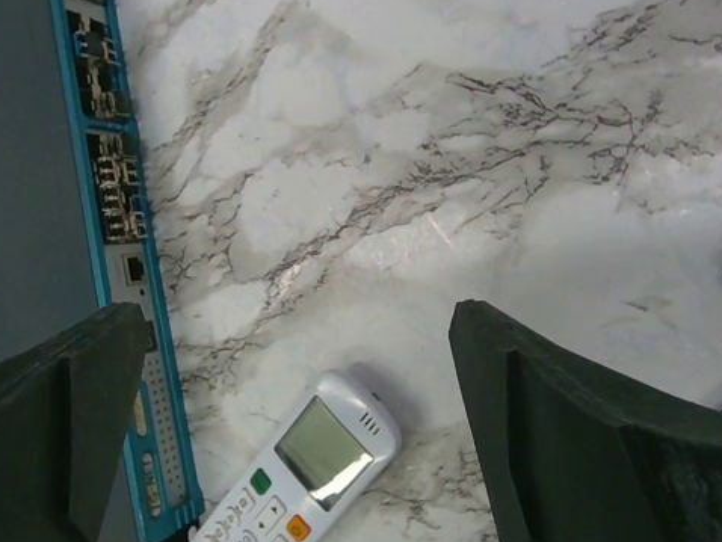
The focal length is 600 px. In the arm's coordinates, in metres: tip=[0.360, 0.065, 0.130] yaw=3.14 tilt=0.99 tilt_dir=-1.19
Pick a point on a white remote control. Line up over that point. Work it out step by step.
White remote control: at (339, 438)
Where the gripper would land: (443, 286)
Offset right in the image ~ -0.040 m
Offset up in the image ~ -0.065 m
Image right, in the arm's axes = (cos(yaw), sin(yaw)) = (cos(3.14), sin(3.14)) = (-1.000, 0.002)
Image up, in the arm's axes = (-sin(yaw), cos(yaw)) = (-0.002, -1.000)
Move = offset right * image right + offset up * image up = -0.040 * (-1.000, 0.002) + (-0.065) * (-0.002, -1.000) = (0.040, 0.065) m
New position = tip + move = (0.360, 0.065) + (0.040, 0.065) = (0.400, 0.130) m
Length of the move = sqrt(0.040**2 + 0.065**2) = 0.076 m
Lined up before the move (within 0.02 m)? 0.076 >= 0.02, so no
